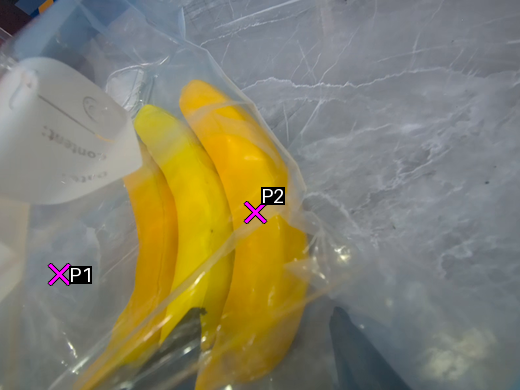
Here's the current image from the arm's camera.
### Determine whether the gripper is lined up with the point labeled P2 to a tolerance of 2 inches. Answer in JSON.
{"estimate": true}

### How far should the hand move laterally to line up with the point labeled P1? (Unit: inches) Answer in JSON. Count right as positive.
{"right_in": -6.9}

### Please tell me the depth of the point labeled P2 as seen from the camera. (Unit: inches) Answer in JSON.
{"estimate_in": 4.2}

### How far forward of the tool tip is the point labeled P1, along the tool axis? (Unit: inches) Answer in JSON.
{"estimate_in": 3.0}

